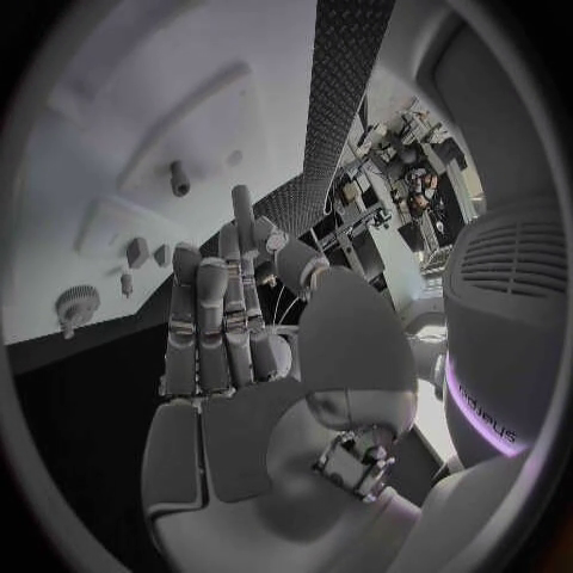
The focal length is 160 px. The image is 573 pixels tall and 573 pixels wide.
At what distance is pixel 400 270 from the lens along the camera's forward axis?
302.4 cm

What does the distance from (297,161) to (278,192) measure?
0.202 feet

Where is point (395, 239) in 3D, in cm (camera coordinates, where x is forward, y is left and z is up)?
(287.9, -244.7, 79.4)

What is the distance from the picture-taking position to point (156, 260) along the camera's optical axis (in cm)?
15.5

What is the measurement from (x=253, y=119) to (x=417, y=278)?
4.274 metres

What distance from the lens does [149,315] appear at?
0.326 metres

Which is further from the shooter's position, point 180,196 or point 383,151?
point 383,151

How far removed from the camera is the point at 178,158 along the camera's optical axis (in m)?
0.087

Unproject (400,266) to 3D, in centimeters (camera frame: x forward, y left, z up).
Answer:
(299.8, -265.5, 33.2)

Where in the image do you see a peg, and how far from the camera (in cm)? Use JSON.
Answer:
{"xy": [180, 179], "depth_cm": 8.7}

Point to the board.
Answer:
[108,108]

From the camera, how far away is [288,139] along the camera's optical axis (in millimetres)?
143

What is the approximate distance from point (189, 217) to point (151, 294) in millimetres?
182

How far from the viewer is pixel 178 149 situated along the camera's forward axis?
82mm

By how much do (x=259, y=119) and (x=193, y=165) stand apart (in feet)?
0.202

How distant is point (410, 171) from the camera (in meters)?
1.692

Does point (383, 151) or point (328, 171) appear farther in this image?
point (383, 151)

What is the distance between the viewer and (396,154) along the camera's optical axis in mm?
1680

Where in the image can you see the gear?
(80, 308)

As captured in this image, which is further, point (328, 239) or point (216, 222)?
point (328, 239)
